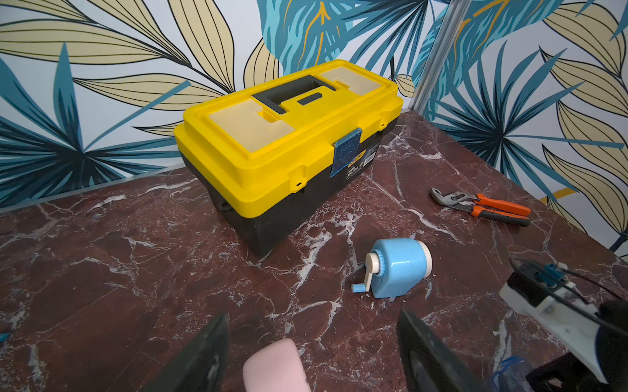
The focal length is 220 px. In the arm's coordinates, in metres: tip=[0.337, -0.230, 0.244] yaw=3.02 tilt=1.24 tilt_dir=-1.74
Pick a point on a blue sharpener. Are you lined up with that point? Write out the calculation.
Blue sharpener: at (397, 257)
Where the gripper would land, going straight down: (293, 373)
Gap right in the picture ≈ 0.128 m
Gap up in the picture ≈ 0.111 m
Picture right, in the arm's axes = (cos(yaw), sin(yaw)) = (cos(3.02), sin(3.02)) = (-0.993, 0.121)
Picture up, in the arm's axes = (-sin(yaw), cos(yaw)) = (-0.121, -0.993)
Move = gap right · picture right + gap up · picture up = 0.128 · (-0.993, 0.121) + 0.111 · (-0.121, -0.993) = (-0.141, -0.095) m
Goal = tip + move = (0.337, -0.230) + (-0.141, -0.095) = (0.196, -0.325) m
Distance to move = √((-0.141)² + (-0.095)²) = 0.170 m
Lined up (within 0.02 m)? 0.170 ≥ 0.02, so no
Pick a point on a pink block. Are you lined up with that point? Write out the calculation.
Pink block: at (273, 372)
Where the gripper would land, going straight down: (293, 373)
Gap right in the picture ≈ -0.018 m
Gap up in the picture ≈ 0.001 m
Picture right, in the arm's axes = (cos(yaw), sin(yaw)) = (cos(3.02), sin(3.02)) = (-0.993, 0.121)
Picture up, in the arm's axes = (-sin(yaw), cos(yaw)) = (-0.121, -0.993)
Move = gap right · picture right + gap up · picture up = -0.018 · (-0.993, 0.121) + 0.001 · (-0.121, -0.993) = (0.018, -0.003) m
Goal = tip + move = (0.337, -0.230) + (0.018, -0.003) = (0.355, -0.233) m
Distance to move = √(0.018² + (-0.003)²) = 0.018 m
Lined up (within 0.02 m)? 0.018 < 0.02, so yes
